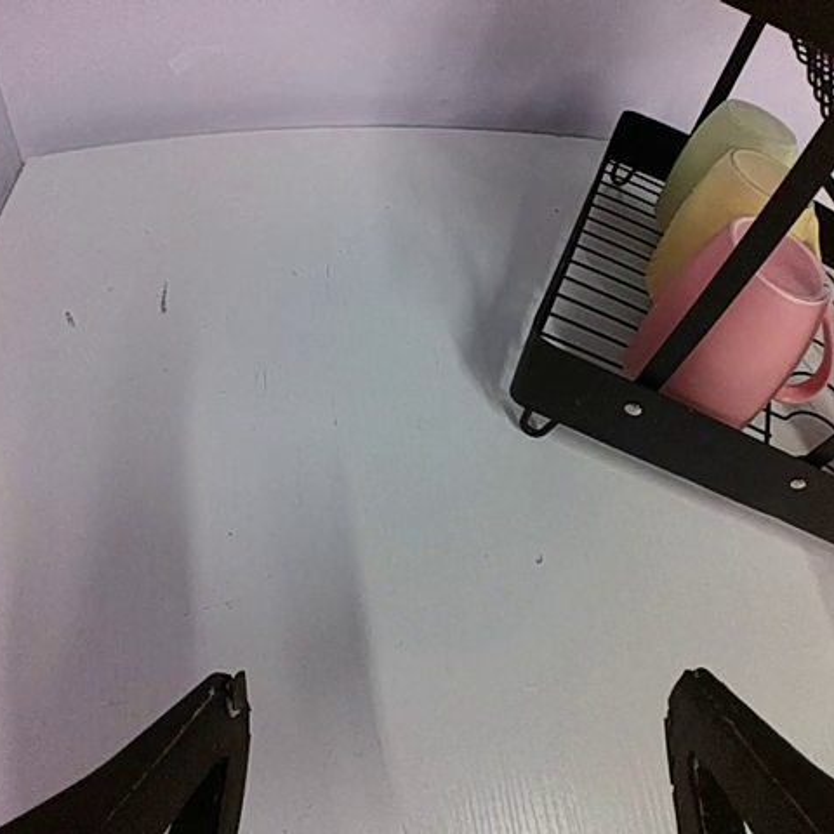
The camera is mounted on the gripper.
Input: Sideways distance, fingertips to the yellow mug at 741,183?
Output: right by 150 mm
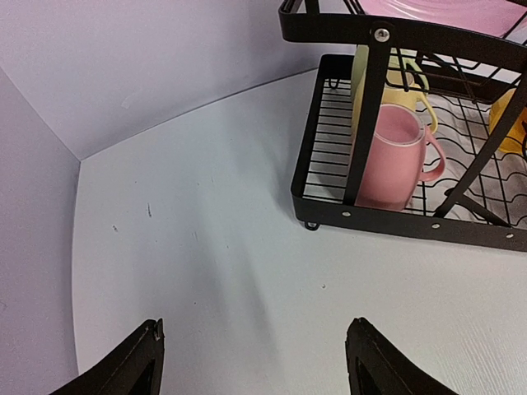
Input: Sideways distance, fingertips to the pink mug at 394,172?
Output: right by 125 mm
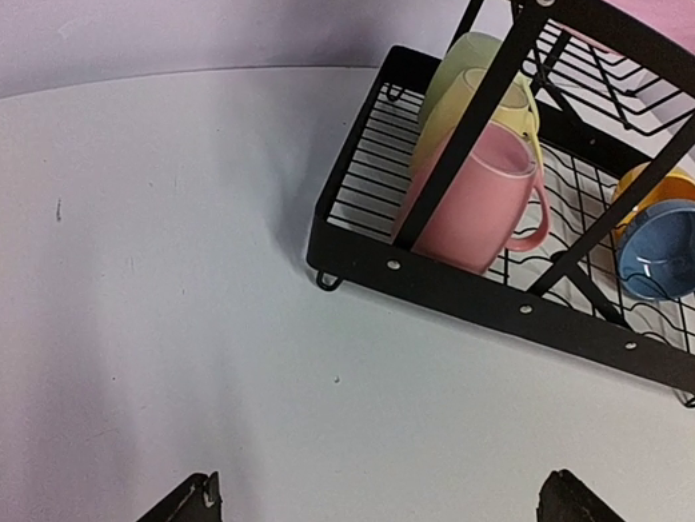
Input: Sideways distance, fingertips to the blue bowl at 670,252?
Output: right by 298 mm
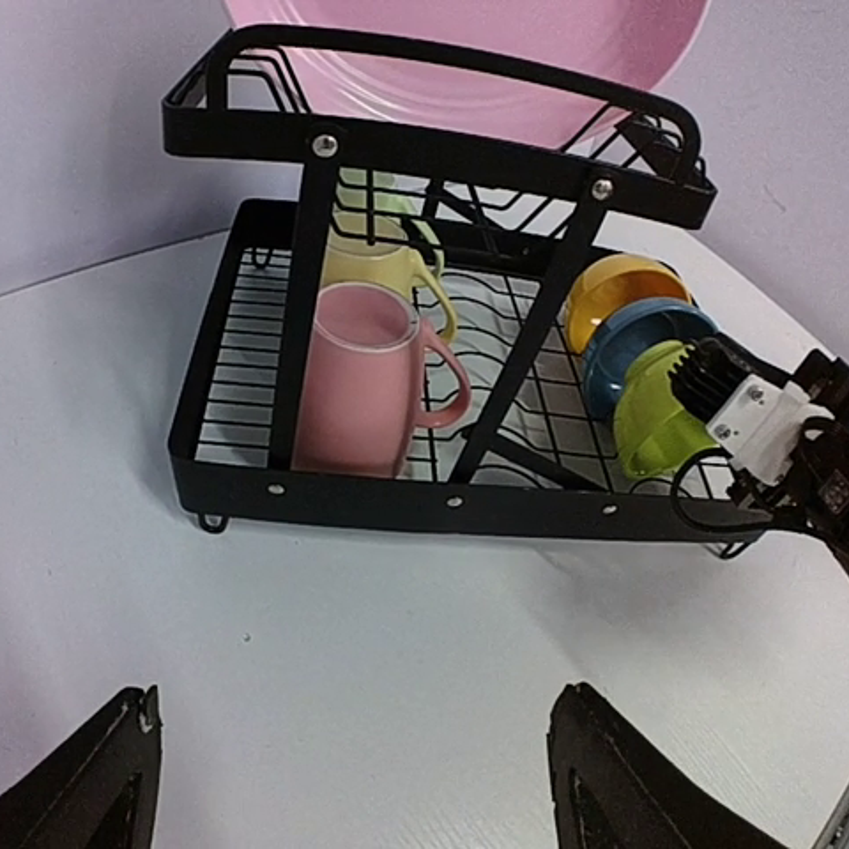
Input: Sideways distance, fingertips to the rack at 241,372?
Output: left by 85 mm
